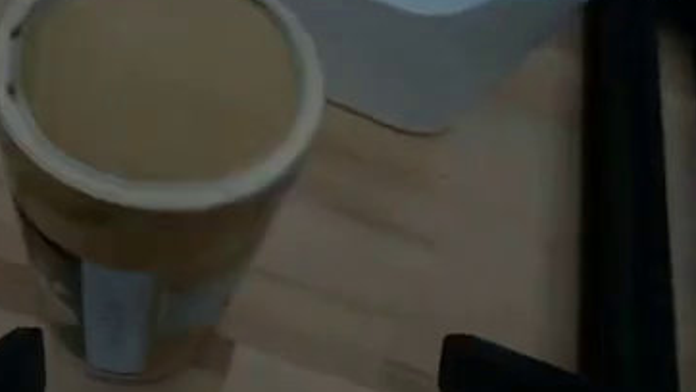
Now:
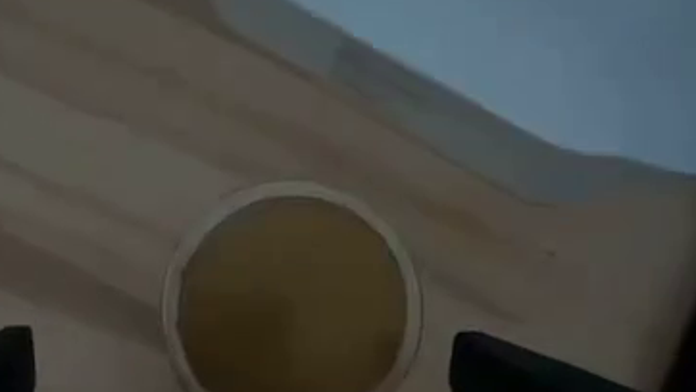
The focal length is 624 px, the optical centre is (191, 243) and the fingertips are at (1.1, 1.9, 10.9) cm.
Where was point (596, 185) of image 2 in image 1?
[469, 70]
